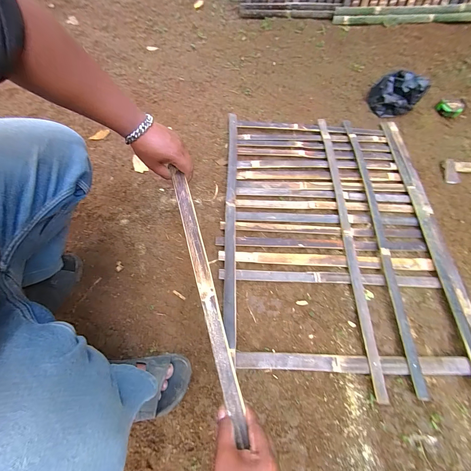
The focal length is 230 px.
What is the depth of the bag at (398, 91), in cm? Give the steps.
Endpoints: (368, 92), (426, 92)
True size ≈ 23.2 cm
Size in the image = 426 − 368 = 58 px
Distance = focal length × true size ÷ size in the image = 230 × 23.2 ÷ 58 = 92.0 cm
